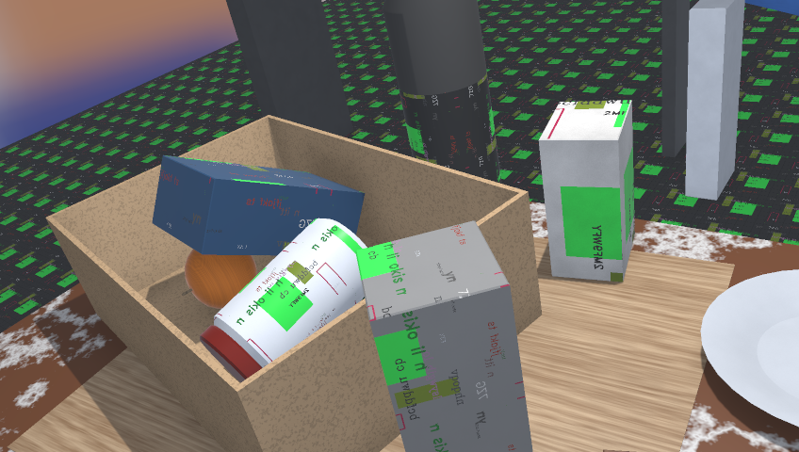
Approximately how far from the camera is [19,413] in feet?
1.968

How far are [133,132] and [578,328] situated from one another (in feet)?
13.575

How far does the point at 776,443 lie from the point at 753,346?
0.085 m

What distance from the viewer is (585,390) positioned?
49.5 centimetres

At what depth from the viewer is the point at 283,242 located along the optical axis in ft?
2.080

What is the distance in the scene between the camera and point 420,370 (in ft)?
1.103

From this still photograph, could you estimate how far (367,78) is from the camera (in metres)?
4.226

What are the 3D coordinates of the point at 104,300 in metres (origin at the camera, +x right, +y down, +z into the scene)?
(-0.271, 0.069, 0.623)

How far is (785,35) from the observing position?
349.8cm

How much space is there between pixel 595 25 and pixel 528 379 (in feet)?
13.543

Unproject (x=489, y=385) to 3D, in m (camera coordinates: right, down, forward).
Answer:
(0.046, 0.082, 0.348)

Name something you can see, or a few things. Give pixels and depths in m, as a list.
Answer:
- box [589, 188]: 0.555 m

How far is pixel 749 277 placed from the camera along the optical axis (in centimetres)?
56.7

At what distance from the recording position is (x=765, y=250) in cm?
59.2

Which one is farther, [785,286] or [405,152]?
[405,152]

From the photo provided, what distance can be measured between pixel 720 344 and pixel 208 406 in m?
0.366

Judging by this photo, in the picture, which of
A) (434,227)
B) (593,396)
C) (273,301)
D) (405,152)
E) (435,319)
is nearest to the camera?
(435,319)

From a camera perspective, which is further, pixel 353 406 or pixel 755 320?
pixel 755 320
